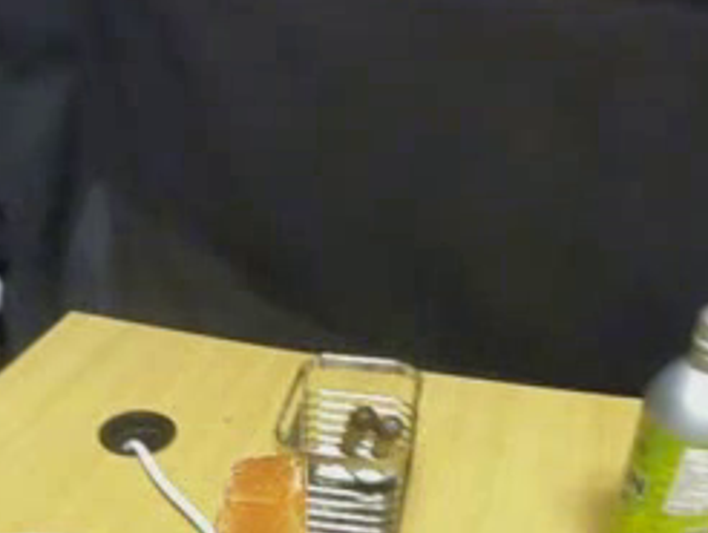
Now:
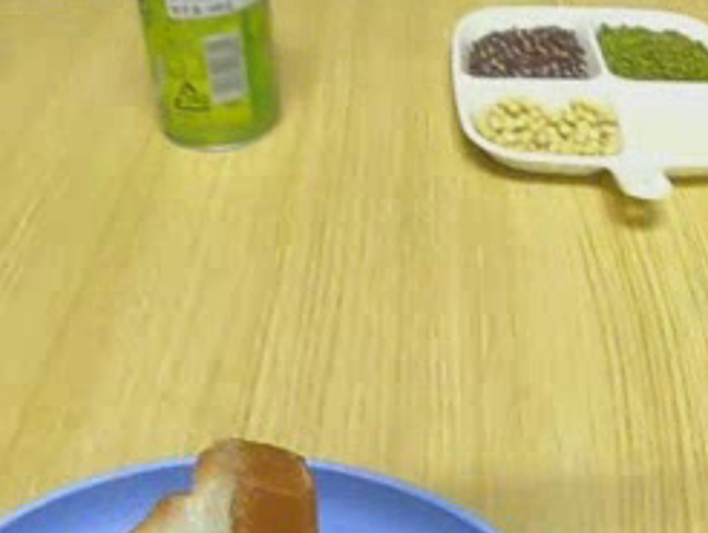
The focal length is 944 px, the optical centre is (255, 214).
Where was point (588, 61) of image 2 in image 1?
out of view
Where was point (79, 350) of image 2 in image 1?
out of view
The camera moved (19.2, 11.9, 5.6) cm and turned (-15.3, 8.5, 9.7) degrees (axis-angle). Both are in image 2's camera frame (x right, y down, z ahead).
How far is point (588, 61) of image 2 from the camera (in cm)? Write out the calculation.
In image 1: out of view, so can't triangulate
Estimated depth ≈ 48.5 cm
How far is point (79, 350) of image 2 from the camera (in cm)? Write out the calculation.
In image 1: out of view, so can't triangulate
Estimated depth ≈ 35.3 cm
